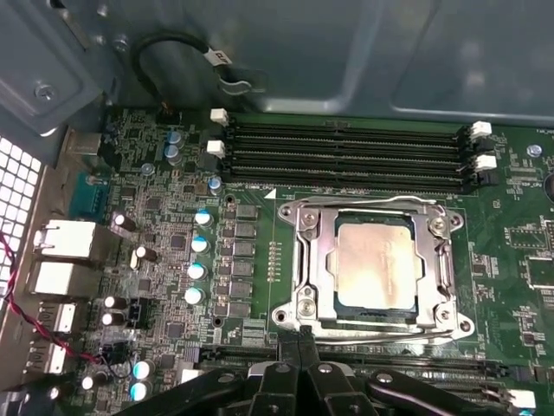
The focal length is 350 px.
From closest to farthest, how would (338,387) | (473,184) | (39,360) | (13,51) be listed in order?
(338,387) → (13,51) → (39,360) → (473,184)

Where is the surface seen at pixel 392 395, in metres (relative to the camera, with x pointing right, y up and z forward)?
(0.035, -0.054, 0.101)

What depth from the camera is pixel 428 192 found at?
19.5 cm

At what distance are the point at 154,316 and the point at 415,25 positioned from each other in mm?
183

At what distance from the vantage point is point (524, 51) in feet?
0.509

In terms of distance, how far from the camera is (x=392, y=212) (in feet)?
0.608

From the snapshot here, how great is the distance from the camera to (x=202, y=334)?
17.3cm

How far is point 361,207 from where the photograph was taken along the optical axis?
0.621 feet

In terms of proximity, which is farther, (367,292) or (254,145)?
(254,145)

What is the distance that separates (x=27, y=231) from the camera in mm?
153

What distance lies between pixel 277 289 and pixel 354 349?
0.048m

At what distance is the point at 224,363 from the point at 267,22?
0.159 meters

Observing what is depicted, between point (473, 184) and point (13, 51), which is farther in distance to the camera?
point (473, 184)

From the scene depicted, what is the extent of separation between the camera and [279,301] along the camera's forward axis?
6.99 inches

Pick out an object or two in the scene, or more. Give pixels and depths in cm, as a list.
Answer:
- blue-topped capacitors [197,271]: 17.4 cm
- green circuit board [260,287]: 18.0 cm

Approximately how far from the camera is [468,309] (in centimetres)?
17.6

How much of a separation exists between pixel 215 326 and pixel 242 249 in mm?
41

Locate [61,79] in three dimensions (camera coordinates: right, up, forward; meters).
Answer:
(-0.087, 0.054, 0.139)
